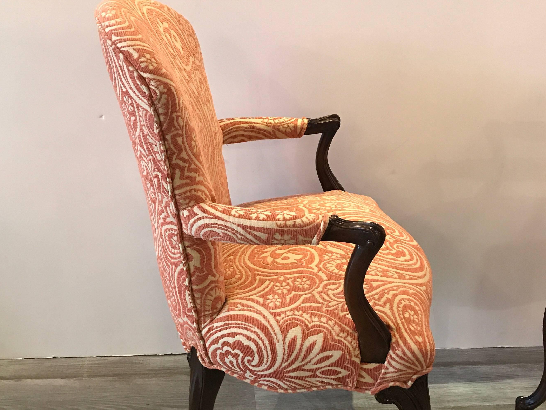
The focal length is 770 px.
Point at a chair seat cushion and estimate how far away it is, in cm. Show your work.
Pixel: (313, 307)
Edge pixels: (202, 330), (431, 290)
Size in pixels = √((431 − 202)² + (330 − 290)²) = 232 px
Actual size ≈ 45.7 cm
Distance from the camera = focal length × actual size / size in pixels = 770 × 45.7 / 232 = 151.7 cm
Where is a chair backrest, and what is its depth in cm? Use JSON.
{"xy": [169, 146], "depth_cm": 134.7}
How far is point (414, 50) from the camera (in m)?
1.937
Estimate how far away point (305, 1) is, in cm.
186.6
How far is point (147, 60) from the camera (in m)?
1.288
